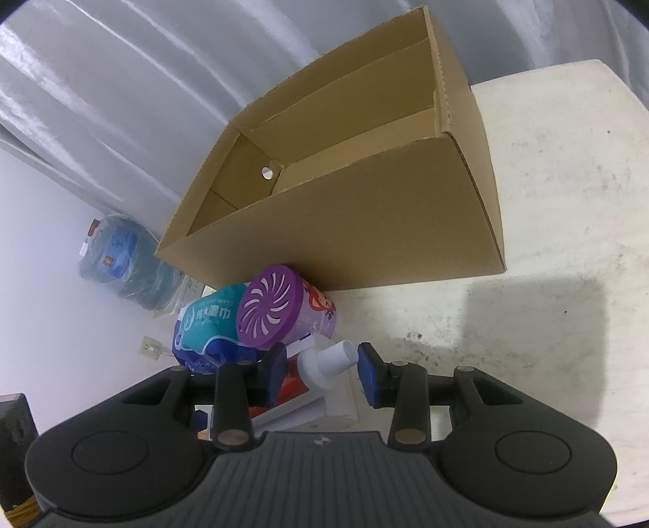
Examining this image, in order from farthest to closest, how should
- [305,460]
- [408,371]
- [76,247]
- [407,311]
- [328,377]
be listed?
[76,247], [407,311], [328,377], [408,371], [305,460]

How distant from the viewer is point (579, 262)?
135 mm

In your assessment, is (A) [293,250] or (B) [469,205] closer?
(B) [469,205]

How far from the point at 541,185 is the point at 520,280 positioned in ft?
0.242

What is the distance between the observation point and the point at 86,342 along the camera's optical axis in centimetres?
92.6

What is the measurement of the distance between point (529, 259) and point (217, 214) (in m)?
0.317

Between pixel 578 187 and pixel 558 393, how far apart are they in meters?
0.133

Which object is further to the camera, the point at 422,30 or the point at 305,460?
the point at 422,30

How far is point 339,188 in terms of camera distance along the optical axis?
13.4cm

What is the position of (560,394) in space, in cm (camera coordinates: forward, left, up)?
(12.2, -12.3, -6.3)

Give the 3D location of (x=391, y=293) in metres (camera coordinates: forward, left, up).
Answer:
(0.210, -0.041, -0.011)

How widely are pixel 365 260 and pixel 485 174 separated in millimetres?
90

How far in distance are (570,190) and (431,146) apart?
13.4 centimetres

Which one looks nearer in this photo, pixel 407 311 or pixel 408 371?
pixel 408 371

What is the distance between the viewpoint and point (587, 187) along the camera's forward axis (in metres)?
0.143

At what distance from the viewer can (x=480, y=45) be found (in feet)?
0.852

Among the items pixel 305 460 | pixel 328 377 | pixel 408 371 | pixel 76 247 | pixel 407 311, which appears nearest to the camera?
pixel 305 460

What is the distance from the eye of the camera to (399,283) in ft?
0.677

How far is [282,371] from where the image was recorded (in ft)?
0.381

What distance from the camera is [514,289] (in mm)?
157

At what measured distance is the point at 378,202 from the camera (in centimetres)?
13.7

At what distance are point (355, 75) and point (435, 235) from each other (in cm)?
22.1

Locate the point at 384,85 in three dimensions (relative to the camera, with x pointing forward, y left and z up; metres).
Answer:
(0.265, -0.054, 0.198)
